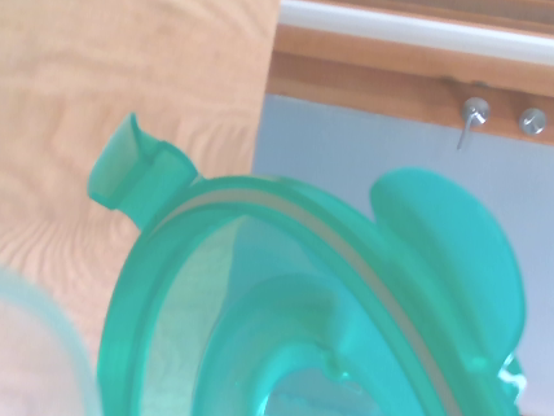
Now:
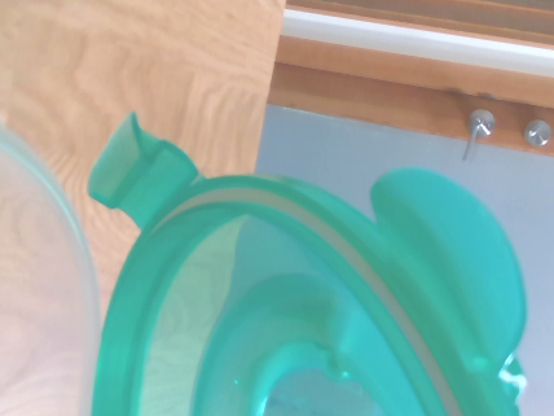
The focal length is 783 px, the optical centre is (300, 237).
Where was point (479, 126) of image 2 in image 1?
[474, 114]
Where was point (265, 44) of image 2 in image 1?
[255, 75]
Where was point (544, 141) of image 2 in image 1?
[539, 130]
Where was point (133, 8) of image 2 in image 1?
[114, 62]
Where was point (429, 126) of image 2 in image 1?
[423, 115]
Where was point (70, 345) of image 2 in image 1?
[53, 412]
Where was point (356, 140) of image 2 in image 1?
[349, 129]
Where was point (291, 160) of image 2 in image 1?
[284, 149]
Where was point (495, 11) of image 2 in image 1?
out of view
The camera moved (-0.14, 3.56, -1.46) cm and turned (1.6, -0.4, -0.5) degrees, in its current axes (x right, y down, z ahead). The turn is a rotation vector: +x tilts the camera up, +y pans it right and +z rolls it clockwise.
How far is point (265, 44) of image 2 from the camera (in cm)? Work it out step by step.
In image 1: (255, 75)
Lens distortion: small
With the camera's turn undone = (255, 75) rotated by (-1.6, 0.4, 0.5) degrees = (262, 97)
Disparity in y = 97 - 44 = 53 px
Pixels from centre = 97 - 237 = -140 px
Depth = (focal length * move down - pixels from centre * move ahead) / disparity = (783 * 3.56 - (-140) * (-1.46)) / 53 = (2787.48 - 204.4) / 53 = 2583.08 / 53 = 48.7 cm
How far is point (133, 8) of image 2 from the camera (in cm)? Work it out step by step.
In image 1: (114, 62)
Lens distortion: small
With the camera's turn undone = (114, 62) rotated by (-1.6, 0.4, 0.5) degrees = (122, 84)
Disparity in y = 84 - 8 = 76 px
Pixels from centre = 84 - 237 = -153 px
Depth = (focal length * move down - pixels from centre * move ahead) / disparity = (783 * 3.56 - (-153) * (-1.46)) / 76 = (2787.48 - 223.38) / 76 = 2564.1 / 76 = 33.7 cm
